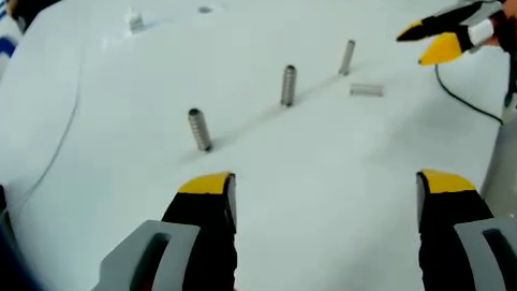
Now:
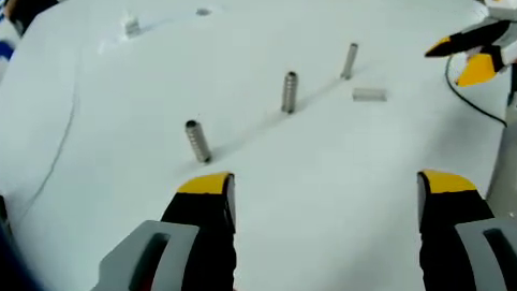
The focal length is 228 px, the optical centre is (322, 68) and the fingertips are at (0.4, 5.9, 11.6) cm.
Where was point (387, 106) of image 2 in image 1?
[383, 102]
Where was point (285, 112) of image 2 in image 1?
[284, 105]
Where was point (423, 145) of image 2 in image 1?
[418, 141]
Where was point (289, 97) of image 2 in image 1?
[287, 90]
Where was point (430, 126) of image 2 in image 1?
[426, 123]
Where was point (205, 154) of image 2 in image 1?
[206, 142]
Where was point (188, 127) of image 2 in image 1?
[190, 114]
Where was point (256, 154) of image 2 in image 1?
[257, 146]
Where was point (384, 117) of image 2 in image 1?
[381, 113]
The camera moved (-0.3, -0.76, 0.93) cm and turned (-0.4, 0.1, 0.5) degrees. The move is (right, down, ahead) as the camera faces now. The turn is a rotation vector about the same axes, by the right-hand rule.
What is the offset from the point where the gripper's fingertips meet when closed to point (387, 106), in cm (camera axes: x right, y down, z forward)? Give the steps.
In image 1: (383, 102)
Lens distortion: small
Without the rotation = (383, 102) rotated by (0.4, -0.1, -0.5) degrees = (383, 100)
Disparity in y = 100 - 106 = -6 px, too small to triangulate
Depth by eye ≈ 31.4 cm
Right of the camera ≈ 9.2 cm
Down from the camera ≈ 5.4 cm
Offset = (right, down, depth) - fingertips = (9.2, 5.4, 31.4) - (0.4, 5.9, 11.6) = (8.8, -0.5, 19.8) cm
Is that point where the fingertips would close? no
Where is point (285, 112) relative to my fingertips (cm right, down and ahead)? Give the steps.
In image 1: (284, 105)
Lens distortion: small
Without the rotation = (284, 105) rotated by (0.4, -0.1, -0.5) degrees = (284, 104)
Disparity in y = 104 - 112 = -8 px, too small to triangulate
Depth by eye ≈ 27.4 cm
Right of the camera = (x - centre x) · depth / focal length = (285 - 322) · 27.4 / 228 = -4.4 cm
Down from the camera = (y - centre y) · depth / focal length = (112 - 68) · 27.4 / 228 = 5.3 cm
Offset = (right, down, depth) - fingertips = (-4.4, 5.3, 27.4) - (0.4, 5.9, 11.6) = (-4.8, -0.6, 15.8) cm
Is that point where the fingertips would close? no
